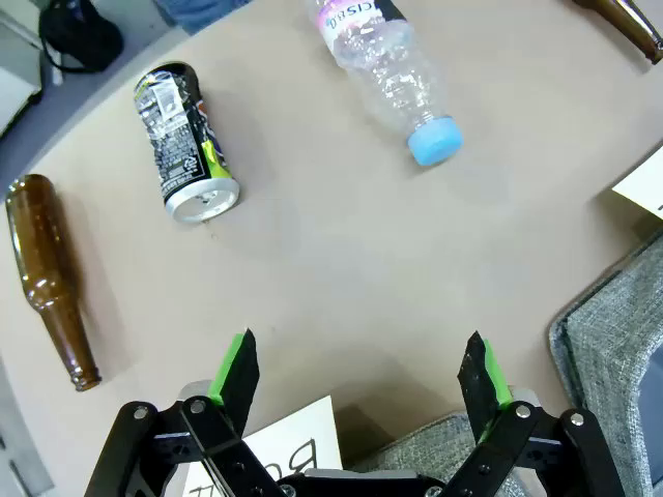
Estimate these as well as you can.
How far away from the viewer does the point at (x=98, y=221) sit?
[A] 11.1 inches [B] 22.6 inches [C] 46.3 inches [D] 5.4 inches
A
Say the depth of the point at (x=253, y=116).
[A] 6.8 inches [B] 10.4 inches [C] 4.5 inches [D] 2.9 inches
B
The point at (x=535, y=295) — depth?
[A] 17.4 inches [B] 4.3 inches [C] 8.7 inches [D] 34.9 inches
C
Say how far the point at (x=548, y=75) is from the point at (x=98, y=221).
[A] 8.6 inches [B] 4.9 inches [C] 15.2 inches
C
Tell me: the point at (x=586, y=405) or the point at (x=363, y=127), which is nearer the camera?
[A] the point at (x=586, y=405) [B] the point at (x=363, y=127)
A
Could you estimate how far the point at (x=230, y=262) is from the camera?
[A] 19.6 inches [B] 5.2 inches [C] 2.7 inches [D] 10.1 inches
D
